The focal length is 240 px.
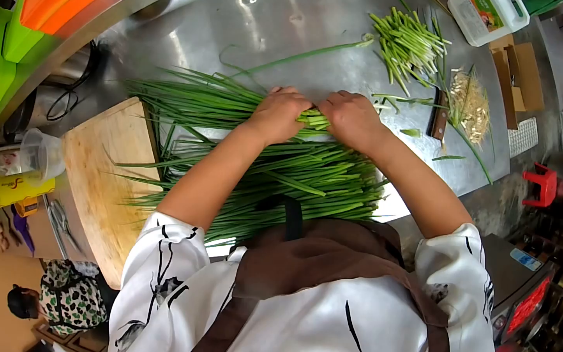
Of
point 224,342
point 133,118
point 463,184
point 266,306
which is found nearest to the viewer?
point 224,342

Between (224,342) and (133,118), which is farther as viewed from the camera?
(133,118)

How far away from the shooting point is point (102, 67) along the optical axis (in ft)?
1.614

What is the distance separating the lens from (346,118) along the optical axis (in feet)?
1.157

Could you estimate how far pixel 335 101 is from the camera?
370 mm

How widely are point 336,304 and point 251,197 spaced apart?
11.22 inches

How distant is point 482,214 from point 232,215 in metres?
2.083

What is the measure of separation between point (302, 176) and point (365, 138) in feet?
0.511

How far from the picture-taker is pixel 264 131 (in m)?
0.363

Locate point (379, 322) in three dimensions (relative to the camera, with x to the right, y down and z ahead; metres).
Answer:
(0.095, 0.138, 0.183)

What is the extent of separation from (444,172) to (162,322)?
0.621 metres

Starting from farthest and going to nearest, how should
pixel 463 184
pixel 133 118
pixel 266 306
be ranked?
pixel 463 184 → pixel 133 118 → pixel 266 306

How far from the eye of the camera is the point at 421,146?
48.1cm

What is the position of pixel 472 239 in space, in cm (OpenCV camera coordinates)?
(26.4, 9.0, 24.6)

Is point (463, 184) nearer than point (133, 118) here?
No

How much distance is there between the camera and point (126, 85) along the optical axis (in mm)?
500

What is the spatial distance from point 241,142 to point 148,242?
0.190 m

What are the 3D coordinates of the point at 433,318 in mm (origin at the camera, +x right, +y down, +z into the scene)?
(155, 144, 175)

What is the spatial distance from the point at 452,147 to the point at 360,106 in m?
0.325

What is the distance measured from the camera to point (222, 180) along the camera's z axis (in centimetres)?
32.7

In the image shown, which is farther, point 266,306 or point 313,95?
point 313,95

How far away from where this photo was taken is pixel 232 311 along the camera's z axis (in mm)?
189

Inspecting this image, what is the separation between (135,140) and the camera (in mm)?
468
